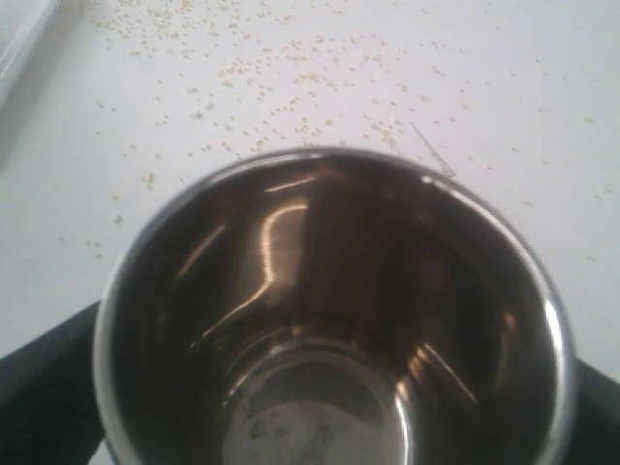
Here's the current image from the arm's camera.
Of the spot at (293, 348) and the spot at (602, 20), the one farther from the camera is the spot at (602, 20).
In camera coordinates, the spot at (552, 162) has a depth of 207 mm.
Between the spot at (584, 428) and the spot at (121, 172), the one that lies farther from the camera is the spot at (121, 172).
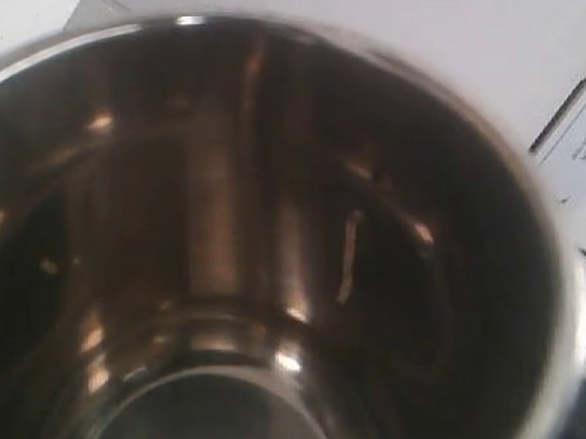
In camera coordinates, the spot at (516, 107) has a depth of 790 mm.
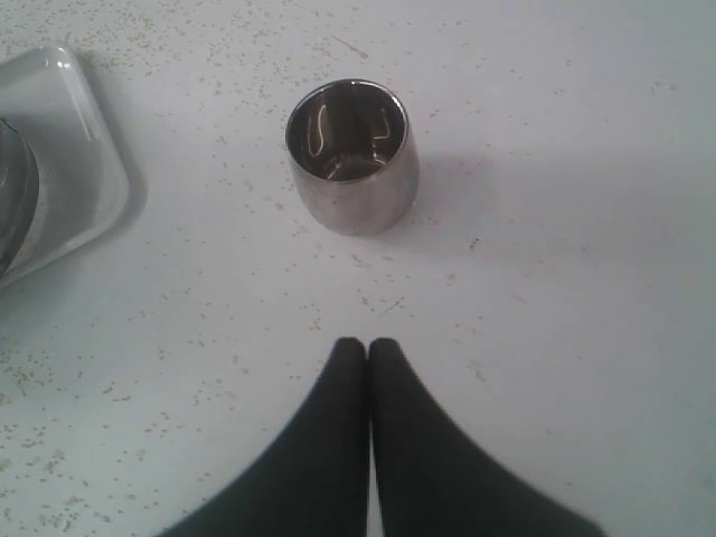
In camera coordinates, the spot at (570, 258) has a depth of 350 mm.
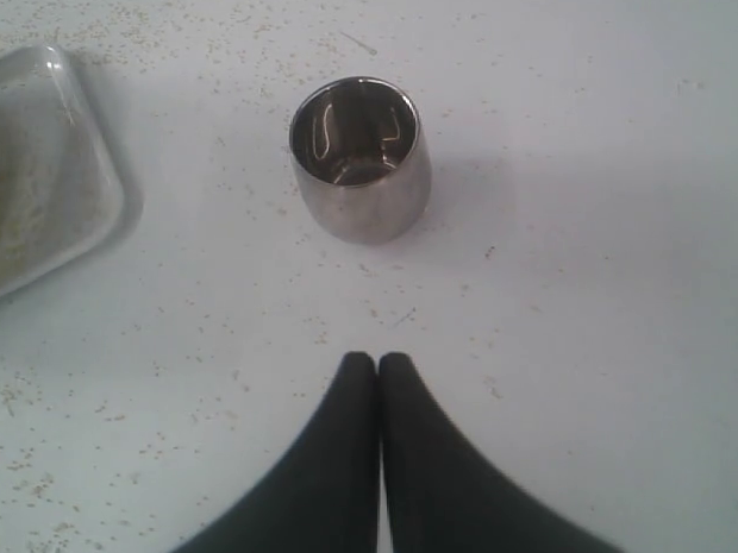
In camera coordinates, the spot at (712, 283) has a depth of 339 mm.
